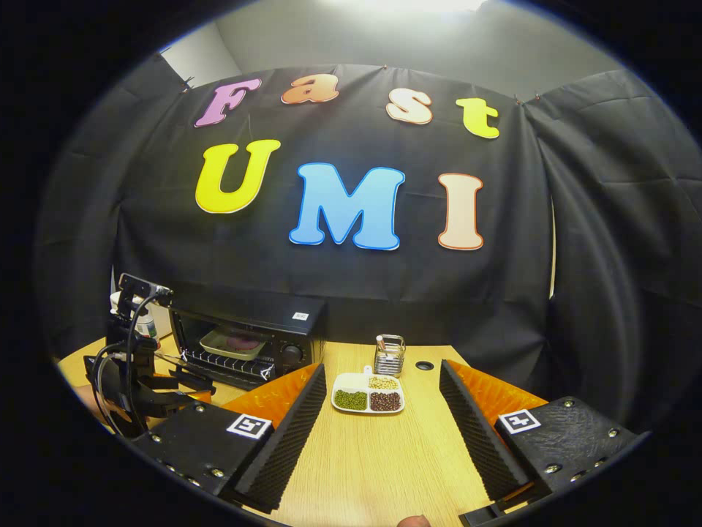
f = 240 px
Between the spot at pixel (369, 185) and the spot at pixel (446, 121), what's the distance?
(A) 0.841 m
(B) 0.193 m
(C) 0.403 m
C
Say the depth of the spot at pixel (369, 185).
(A) 1.367 m
(B) 0.147 m
(C) 0.649 m
(D) 0.308 m
C
For this image, determine the depth of the spot at pixel (469, 203).
(A) 0.298 m
(B) 0.646 m
B
The spot at pixel (376, 323) from the spot at pixel (469, 203), distance?
(A) 0.519 m
(B) 0.314 m
A
I'd like the distance from the camera to the spot at pixel (414, 304).
(A) 1.100 m
(B) 0.424 m
(C) 0.683 m
C
If I'm looking through this camera, how far away is the spot at pixel (446, 121)?
(A) 0.621 m
(B) 0.317 m
(C) 1.217 m
(D) 2.385 m
A
I'd like the distance from the camera to the spot at pixel (376, 323).
(A) 0.692 m
(B) 0.223 m
(C) 0.393 m
A
Depth estimate for the spot at pixel (554, 258), please.
(A) 0.592 m
(B) 0.128 m
(C) 0.275 m
A
